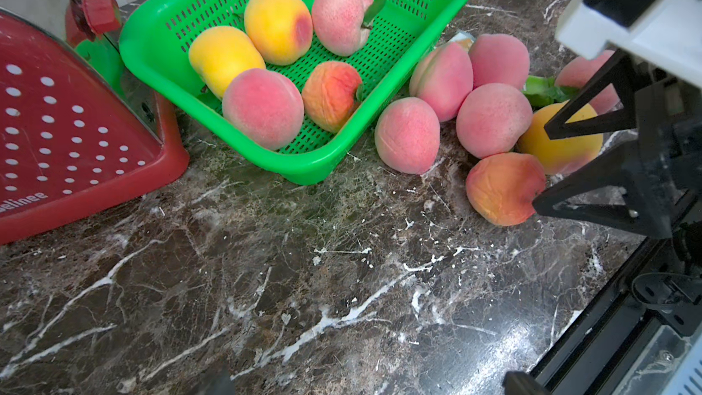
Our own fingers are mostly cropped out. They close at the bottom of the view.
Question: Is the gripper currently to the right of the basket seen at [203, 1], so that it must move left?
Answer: yep

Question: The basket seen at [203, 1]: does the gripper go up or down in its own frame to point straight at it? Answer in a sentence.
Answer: It's up in the gripper's frame.

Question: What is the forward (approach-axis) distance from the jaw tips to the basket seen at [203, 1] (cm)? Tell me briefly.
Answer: Roughly 33.6 centimeters ahead of the tips.

